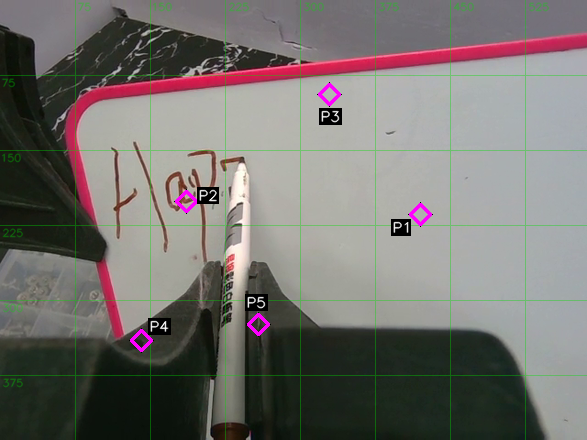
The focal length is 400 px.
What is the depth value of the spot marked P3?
185 millimetres

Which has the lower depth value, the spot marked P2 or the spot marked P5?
the spot marked P5

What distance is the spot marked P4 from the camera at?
72 millimetres

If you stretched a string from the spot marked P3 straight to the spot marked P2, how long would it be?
87 millimetres

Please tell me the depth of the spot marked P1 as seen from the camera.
202 millimetres

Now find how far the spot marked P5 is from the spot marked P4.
24 millimetres

